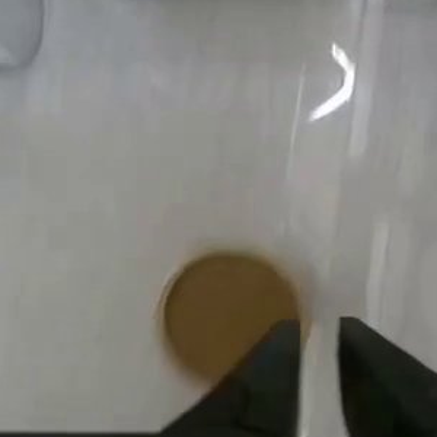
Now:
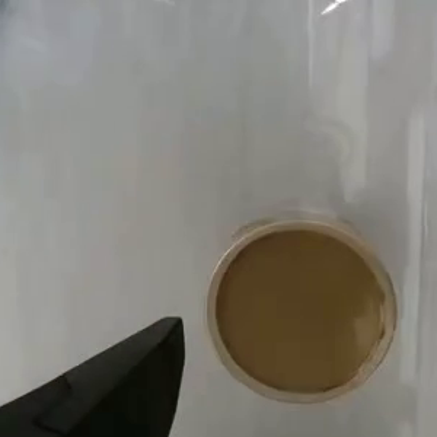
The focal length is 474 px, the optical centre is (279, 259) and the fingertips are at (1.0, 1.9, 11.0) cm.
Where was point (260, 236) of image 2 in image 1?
[214, 255]
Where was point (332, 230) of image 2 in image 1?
[276, 266]
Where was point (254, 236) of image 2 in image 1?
[209, 254]
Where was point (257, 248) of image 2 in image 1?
[208, 263]
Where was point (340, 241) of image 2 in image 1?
[279, 275]
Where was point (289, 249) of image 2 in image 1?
[235, 267]
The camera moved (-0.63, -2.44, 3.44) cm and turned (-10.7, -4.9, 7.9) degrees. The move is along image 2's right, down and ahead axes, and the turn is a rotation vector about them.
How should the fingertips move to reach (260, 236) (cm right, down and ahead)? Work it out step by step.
Match in image 1: (214, 255)
Lens distortion: small
Without the rotation = (214, 255) rotated by (10.7, 4.9, -7.9) degrees = (248, 172)
Disparity in y = 172 − 236 = -64 px
Pixels from centre = 172 − 259 = -87 px
Depth = (focal length × move down − pixels from centre × move ahead) ÷ disparity = (474 × (-2.44) − (-87) × 3.44) ÷ (-64) = (-1156.56 − (-299.28)) ÷ (-64) = -857.28 ÷ (-64) = 13.4 cm
Right of the camera = (x − centre x) × depth ÷ focal length = (260 − 279) × 13.4 ÷ 474 = -0.5 cm
Down from the camera = (y − centre y) × depth ÷ focal length = (236 − 259) × 13.4 ÷ 474 = -0.7 cm
From the fingertips = (right, down, depth) − fingertips = (-0.5, -0.7, 13.4) − (1.0, 1.9, 11.0) = (-1.5, -2.6, 2.4) cm
Between the fingers? no
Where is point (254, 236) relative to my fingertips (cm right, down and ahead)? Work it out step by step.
Match in image 1: (209, 254)
Lens distortion: small
Without the rotation = (209, 254) rotated by (10.7, 4.9, -7.9) degrees = (243, 172)
Disparity in y = 172 − 236 = -64 px
Pixels from centre = 172 − 259 = -87 px
Depth = (focal length × move down − pixels from centre × move ahead) ÷ disparity = (474 × (-2.44) − (-87) × 3.44) ÷ (-64) = (-1156.56 − (-299.28)) ÷ (-64) = -857.28 ÷ (-64) = 13.4 cm
Right of the camera = (x − centre x) × depth ÷ focal length = (254 − 279) × 13.4 ÷ 474 = -0.7 cm
Down from the camera = (y − centre y) × depth ÷ focal length = (236 − 259) × 13.4 ÷ 474 = -0.7 cm
From the fingertips = (right, down, depth) − fingertips = (-0.7, -0.7, 13.4) − (1.0, 1.9, 11.0) = (-1.7, -2.6, 2.4) cm
Between the fingers? no
